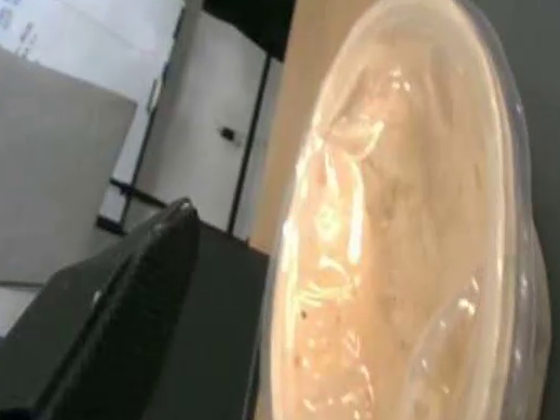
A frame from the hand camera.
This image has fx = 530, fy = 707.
Point to the bowl. Answer in JSON. Answer: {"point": [401, 273]}
